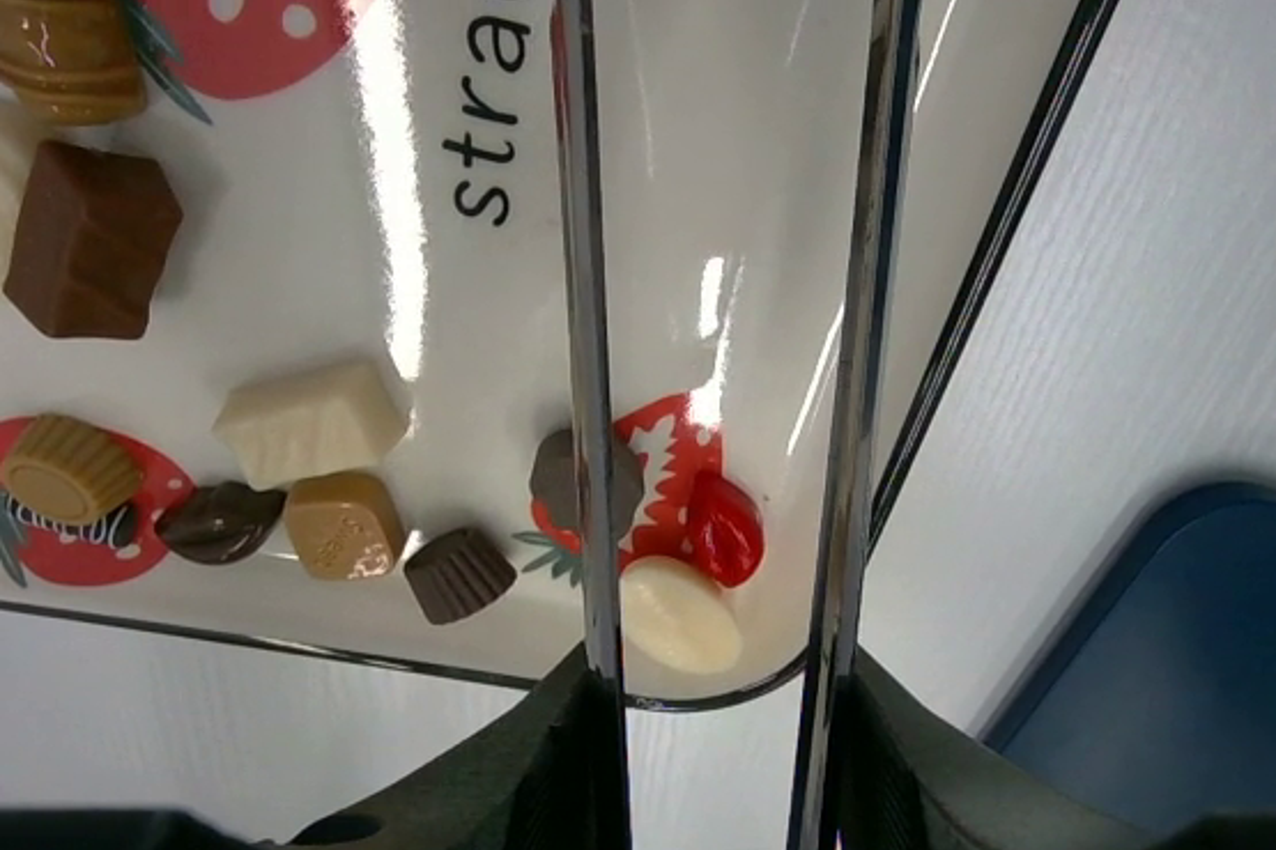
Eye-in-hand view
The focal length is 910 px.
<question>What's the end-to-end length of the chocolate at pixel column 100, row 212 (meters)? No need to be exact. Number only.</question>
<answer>0.04</answer>
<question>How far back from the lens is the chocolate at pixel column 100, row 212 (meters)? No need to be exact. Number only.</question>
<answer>0.16</answer>
